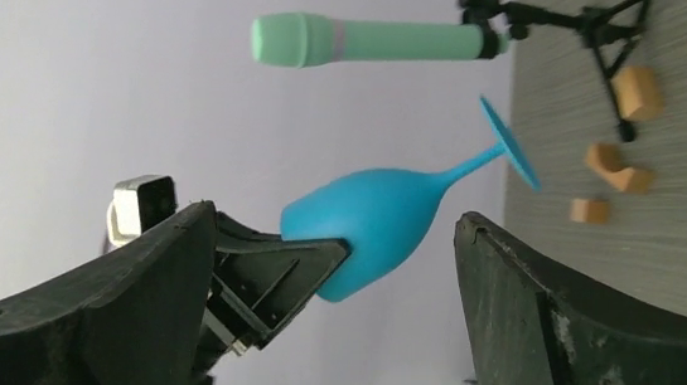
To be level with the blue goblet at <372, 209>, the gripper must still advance 12.3 centimetres.
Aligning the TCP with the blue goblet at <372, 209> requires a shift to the right.
